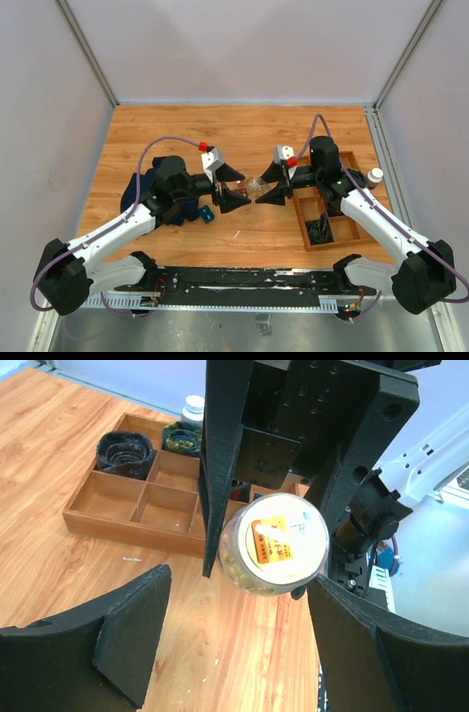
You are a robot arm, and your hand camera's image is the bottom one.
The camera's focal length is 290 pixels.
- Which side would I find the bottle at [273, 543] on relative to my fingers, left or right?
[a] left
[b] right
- b
